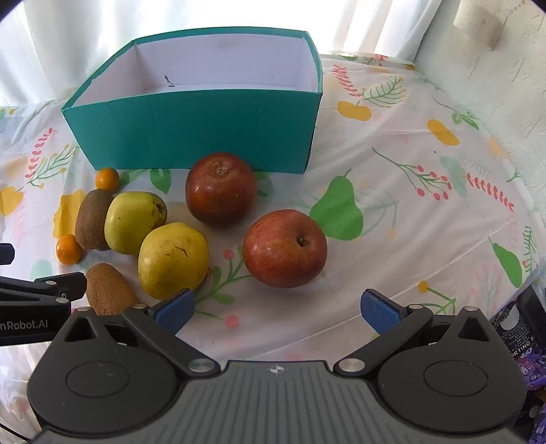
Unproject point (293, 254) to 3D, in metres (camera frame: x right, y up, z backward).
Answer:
(0.013, -0.017, -0.186)

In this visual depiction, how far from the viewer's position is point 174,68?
34.5 centimetres

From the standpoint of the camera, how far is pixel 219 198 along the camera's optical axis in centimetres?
21.2

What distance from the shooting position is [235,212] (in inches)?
8.80

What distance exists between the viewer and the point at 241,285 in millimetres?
223

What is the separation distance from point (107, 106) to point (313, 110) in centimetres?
20.3

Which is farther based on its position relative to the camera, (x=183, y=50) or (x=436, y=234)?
(x=183, y=50)

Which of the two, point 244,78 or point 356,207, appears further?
point 244,78

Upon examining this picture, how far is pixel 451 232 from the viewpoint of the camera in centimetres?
26.9

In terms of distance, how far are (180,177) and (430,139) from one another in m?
0.392

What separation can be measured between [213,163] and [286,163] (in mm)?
89

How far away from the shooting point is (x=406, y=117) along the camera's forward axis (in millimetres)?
374

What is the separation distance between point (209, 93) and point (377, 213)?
0.705ft

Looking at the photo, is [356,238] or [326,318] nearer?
[326,318]

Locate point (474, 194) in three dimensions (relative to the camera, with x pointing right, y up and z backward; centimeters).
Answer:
(31.3, 5.7, -30.8)

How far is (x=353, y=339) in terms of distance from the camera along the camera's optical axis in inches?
8.09

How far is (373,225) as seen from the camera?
0.264 meters
